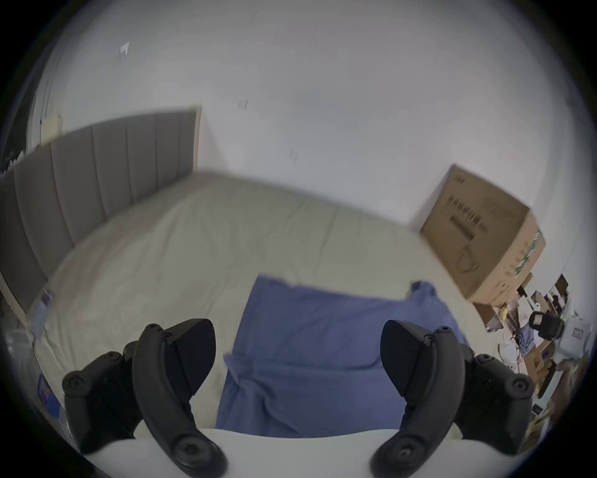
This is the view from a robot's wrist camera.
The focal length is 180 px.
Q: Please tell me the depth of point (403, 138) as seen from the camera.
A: 736 millimetres
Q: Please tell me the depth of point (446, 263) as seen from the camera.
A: 715 millimetres
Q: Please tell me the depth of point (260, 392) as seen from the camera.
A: 210 millimetres
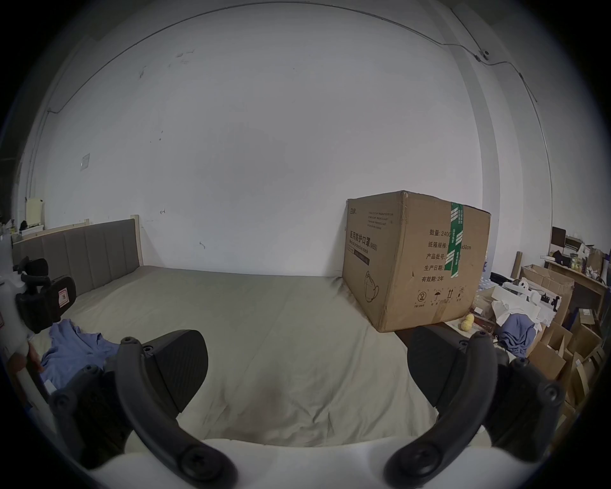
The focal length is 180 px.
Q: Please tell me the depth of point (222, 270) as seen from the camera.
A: 1106 millimetres
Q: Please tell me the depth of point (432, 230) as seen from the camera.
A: 508 millimetres
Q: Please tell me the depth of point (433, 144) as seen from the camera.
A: 1028 millimetres
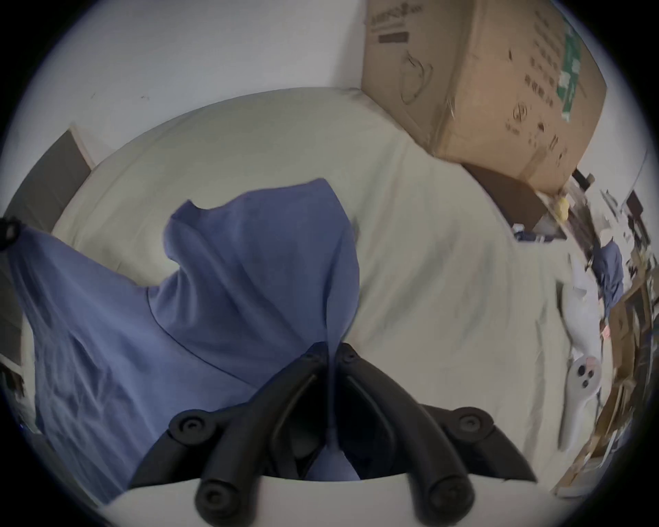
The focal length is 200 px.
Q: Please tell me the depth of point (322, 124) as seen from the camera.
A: 290 millimetres
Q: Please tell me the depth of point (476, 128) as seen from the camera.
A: 202 millimetres
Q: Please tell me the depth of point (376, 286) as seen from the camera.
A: 137 millimetres
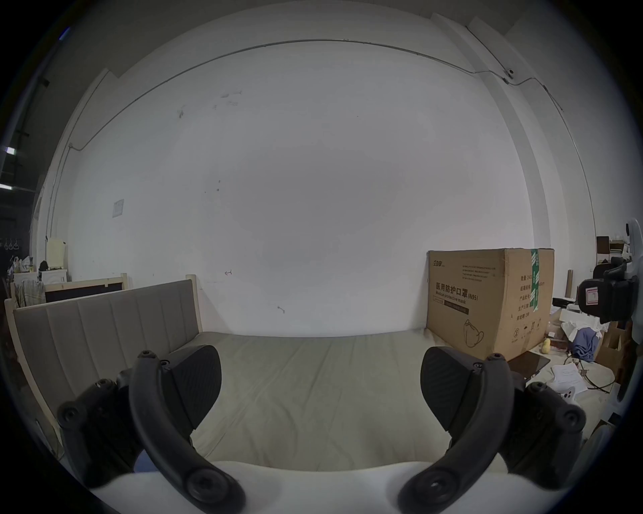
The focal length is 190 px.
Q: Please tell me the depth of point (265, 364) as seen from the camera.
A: 737 millimetres
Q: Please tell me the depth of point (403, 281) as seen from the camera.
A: 1098 millimetres
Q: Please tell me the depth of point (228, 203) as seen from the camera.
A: 1089 millimetres
